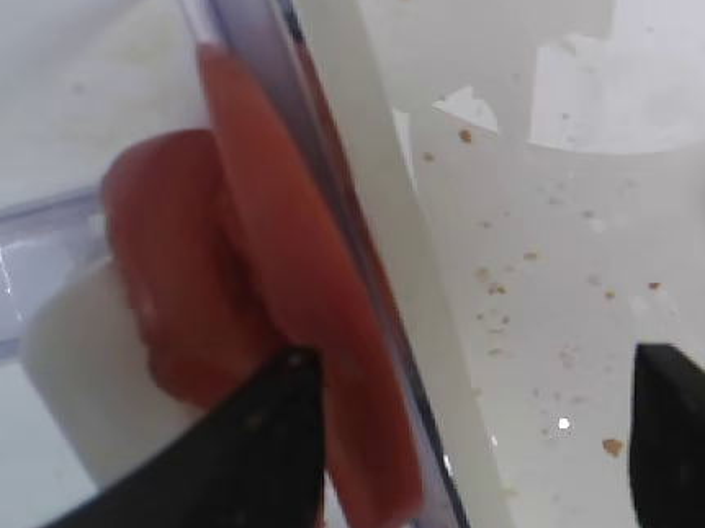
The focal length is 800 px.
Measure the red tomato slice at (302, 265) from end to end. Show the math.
Real span ≈ 8.4 cm
Opposite edges: (218, 49), (403, 522)
Apparent span = √((403 - 218)² + (522 - 49)²) = 508 px
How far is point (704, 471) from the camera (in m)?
0.09
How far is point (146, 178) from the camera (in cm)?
12.4
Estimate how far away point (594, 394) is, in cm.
20.7
